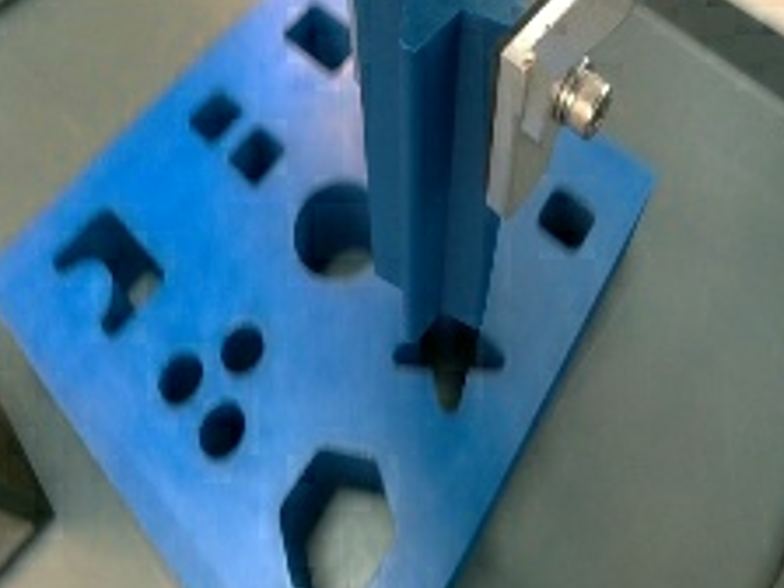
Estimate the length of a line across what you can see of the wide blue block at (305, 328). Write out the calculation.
Physical size: about 23.2 cm
Edges: (79, 181), (513, 463)
Apparent size = sqrt((513 - 79)^2 + (463 - 181)^2) = 518 px
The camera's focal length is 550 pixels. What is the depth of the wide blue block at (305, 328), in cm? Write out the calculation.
Depth = focal length * physical size / apparent size = 550 * 23.2 / 518 = 24.6 cm
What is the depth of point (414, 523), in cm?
20.2
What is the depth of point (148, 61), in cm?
37.8
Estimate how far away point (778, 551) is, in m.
0.239
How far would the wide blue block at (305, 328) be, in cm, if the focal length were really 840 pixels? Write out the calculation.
Depth = focal length * physical size / apparent size = 840 * 23.2 / 518 = 37.6 cm
